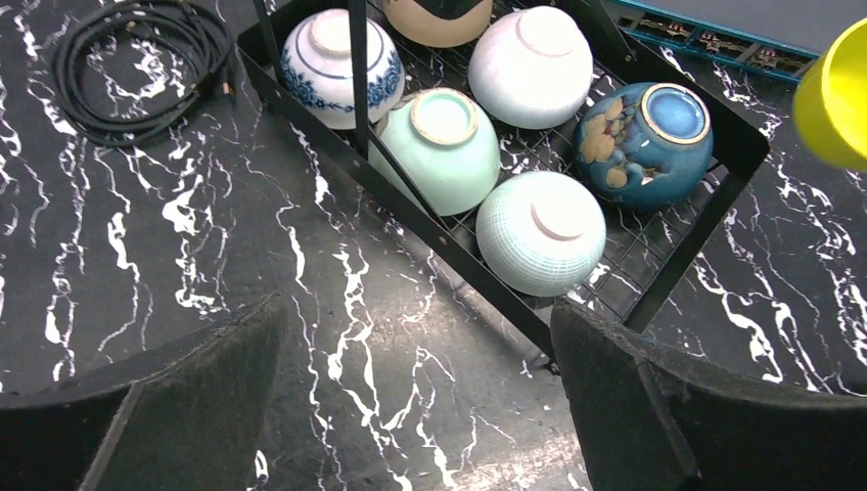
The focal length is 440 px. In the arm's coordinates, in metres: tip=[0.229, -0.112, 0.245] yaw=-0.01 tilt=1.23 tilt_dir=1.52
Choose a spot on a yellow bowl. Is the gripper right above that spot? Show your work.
Yellow bowl: at (829, 112)
Going straight down, the gripper lands at: (390, 367)
Gap right in the picture ~ 0.288 m
Gap up in the picture ~ 0.157 m
Picture right, in the arm's axes = (cos(yaw), sin(yaw)) = (cos(-0.01), sin(-0.01)) = (1.000, -0.010)
Picture up, in the arm's axes = (-sin(yaw), cos(yaw)) = (0.010, 1.000)
Move = gap right * picture right + gap up * picture up = 0.288 * (1.000, -0.010) + 0.157 * (0.010, 1.000) = (0.290, 0.154) m
Target = tip + move = (0.229, -0.112) + (0.290, 0.154) = (0.519, 0.042) m
Distance to move = sqrt(0.290**2 + 0.154**2) = 0.328 m
Lined up (within 0.02 m)? 0.328 >= 0.02, so no
